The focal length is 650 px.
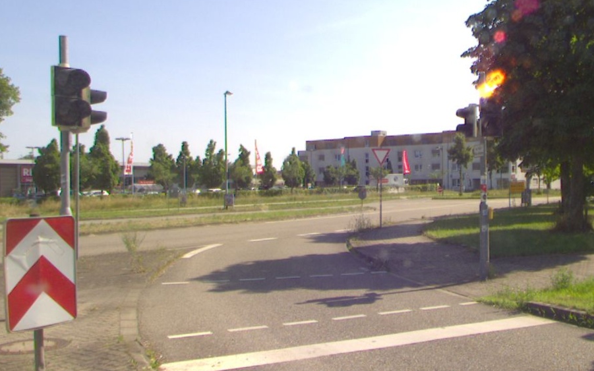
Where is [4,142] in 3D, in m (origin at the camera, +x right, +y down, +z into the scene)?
(-21.55, -3.05, 50.85)

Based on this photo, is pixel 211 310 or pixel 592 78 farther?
pixel 592 78

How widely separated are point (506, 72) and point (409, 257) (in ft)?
24.3

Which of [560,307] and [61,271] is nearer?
[61,271]

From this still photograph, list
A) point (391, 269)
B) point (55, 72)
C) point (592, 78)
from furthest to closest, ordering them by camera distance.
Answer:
1. point (592, 78)
2. point (391, 269)
3. point (55, 72)

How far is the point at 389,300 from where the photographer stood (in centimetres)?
953

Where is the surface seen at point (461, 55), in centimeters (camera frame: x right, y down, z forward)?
(486, -368, 1869)

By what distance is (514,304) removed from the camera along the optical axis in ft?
28.4

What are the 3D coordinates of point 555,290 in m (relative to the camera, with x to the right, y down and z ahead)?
(3.81, 1.49, 9.18)

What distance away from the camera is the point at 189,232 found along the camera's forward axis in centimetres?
2560

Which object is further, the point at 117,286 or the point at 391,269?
the point at 391,269

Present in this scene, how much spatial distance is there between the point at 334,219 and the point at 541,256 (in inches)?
846

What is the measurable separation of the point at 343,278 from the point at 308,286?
1382 mm

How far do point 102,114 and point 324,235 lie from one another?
1606cm

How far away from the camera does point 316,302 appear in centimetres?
959

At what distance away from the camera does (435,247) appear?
16789 millimetres

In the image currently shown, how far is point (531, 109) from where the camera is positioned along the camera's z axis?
55.4 ft

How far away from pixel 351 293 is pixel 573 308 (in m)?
3.62

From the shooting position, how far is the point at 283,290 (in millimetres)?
10850

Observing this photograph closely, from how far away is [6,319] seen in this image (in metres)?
8.58

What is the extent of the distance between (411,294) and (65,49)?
610cm

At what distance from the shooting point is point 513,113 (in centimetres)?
1689

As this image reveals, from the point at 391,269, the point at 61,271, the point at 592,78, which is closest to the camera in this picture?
the point at 61,271
